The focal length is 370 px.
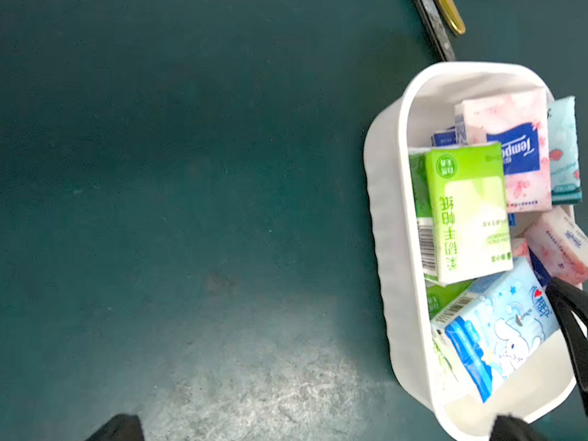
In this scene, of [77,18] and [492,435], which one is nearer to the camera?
[492,435]

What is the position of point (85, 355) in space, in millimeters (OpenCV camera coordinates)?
(-116, 71, 211)

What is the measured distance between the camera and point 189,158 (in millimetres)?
237

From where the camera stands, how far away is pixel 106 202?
21.9cm

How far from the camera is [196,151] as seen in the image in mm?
239

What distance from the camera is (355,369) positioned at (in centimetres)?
27.0

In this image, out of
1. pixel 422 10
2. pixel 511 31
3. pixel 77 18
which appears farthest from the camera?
pixel 511 31

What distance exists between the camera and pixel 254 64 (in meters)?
0.256

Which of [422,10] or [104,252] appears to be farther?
[422,10]

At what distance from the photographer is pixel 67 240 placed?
211 mm

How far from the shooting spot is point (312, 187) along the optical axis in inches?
10.48

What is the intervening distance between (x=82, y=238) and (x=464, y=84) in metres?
0.267

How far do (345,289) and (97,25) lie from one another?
0.725 ft

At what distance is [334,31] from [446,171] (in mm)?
144

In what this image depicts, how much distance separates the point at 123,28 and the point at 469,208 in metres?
0.226

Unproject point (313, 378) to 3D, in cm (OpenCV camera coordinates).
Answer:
(1.5, 10.6, 25.8)

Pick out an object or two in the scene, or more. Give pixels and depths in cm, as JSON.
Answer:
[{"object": "green pack", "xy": [469, 215], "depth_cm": 20.4}]

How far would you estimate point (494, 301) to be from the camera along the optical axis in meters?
0.213
